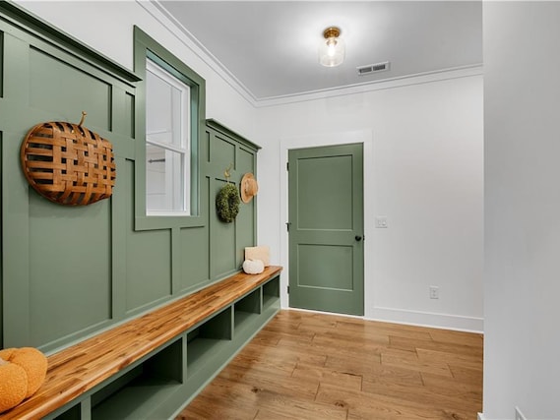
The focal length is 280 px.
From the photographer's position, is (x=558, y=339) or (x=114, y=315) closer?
(x=558, y=339)

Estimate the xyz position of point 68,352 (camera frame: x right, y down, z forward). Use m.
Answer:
(-1.01, 0.68, 1.32)

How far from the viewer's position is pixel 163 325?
64.8 inches

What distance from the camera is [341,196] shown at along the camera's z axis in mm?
3302

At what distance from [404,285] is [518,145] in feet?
7.25

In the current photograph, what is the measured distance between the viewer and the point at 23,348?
1084mm

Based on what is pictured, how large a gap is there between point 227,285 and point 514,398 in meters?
2.01

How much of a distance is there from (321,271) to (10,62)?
308cm

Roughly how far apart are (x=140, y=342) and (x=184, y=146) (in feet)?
5.38

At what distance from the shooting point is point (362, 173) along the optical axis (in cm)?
322

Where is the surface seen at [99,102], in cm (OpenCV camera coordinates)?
(-102, -61, 157)

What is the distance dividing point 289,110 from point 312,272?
206cm

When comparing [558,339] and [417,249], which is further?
[417,249]

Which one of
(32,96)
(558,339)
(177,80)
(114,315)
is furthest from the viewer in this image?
(177,80)

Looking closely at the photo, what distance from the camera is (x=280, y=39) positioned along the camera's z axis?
7.93 feet

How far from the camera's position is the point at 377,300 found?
3.17 meters

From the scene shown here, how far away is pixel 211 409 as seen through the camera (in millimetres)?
1684

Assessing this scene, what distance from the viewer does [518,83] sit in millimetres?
1192

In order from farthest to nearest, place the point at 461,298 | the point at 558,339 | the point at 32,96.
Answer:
the point at 461,298, the point at 32,96, the point at 558,339

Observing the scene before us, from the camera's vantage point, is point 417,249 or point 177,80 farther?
point 417,249

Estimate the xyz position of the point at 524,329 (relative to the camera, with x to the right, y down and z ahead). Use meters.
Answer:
(0.99, 0.48, 1.15)

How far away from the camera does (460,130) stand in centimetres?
291

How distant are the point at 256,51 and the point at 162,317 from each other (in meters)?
2.37
